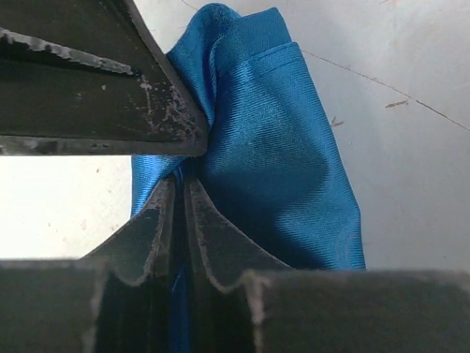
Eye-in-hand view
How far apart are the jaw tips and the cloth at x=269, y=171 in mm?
38mm
